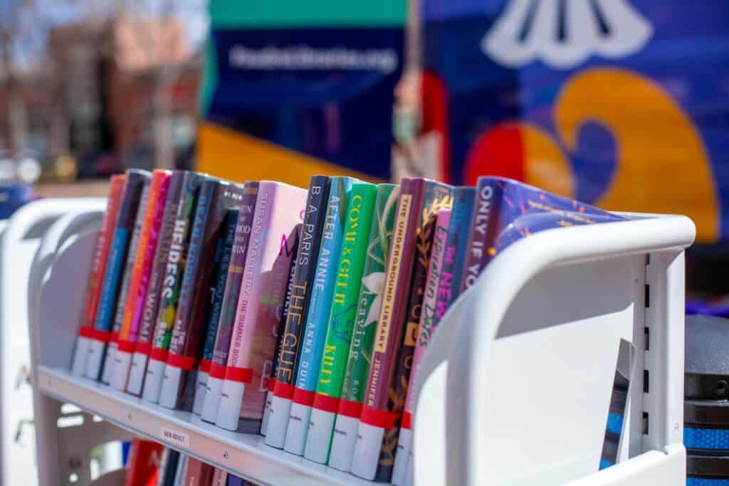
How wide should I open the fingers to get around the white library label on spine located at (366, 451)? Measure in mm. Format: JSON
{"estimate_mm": 20}
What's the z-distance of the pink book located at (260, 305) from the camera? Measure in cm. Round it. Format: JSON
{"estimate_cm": 113}
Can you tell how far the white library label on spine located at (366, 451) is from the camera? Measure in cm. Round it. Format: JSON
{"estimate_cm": 101}
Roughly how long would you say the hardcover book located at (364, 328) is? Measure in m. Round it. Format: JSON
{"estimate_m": 0.24}
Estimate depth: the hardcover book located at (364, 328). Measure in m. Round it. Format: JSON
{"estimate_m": 1.04}
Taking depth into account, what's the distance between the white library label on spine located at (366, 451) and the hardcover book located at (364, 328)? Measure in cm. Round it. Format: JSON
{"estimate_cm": 10}
